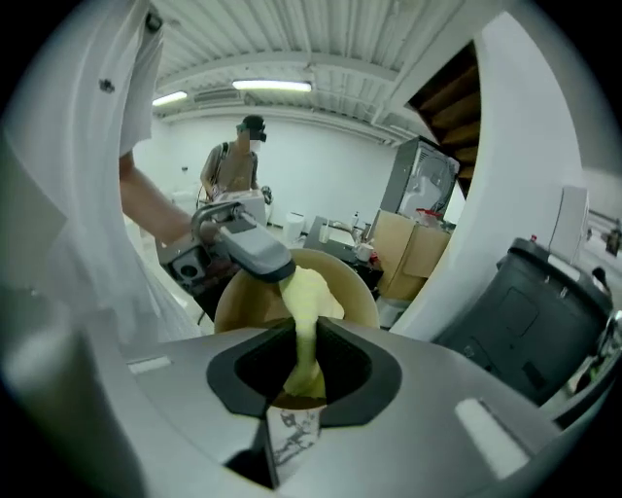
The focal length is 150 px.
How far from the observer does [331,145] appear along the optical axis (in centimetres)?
273.8

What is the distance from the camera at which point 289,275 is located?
101 millimetres

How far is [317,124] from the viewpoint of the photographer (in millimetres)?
2609

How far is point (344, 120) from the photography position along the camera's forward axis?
2.332 metres

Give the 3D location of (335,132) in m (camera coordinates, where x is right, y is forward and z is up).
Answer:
(0.564, 2.640, 2.420)

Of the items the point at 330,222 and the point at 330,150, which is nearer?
the point at 330,222

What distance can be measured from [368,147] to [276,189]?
2231mm

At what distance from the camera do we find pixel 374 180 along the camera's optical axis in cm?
286.2

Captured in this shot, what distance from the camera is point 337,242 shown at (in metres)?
1.071

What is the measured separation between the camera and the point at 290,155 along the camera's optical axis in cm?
288.5

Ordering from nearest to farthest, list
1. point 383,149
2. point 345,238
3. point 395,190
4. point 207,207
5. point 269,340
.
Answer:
point 269,340
point 207,207
point 345,238
point 395,190
point 383,149

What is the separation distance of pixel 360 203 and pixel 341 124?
1.693 meters

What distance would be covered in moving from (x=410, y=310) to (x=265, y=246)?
946 mm

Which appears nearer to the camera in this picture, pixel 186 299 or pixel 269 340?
pixel 269 340

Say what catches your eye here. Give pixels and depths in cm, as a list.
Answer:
- pale yellow cloth [309,302]: 10.3 cm

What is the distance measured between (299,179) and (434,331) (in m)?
3.253

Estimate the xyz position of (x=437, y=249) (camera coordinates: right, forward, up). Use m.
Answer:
(0.664, 0.615, -0.016)

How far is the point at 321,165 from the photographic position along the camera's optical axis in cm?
290.2
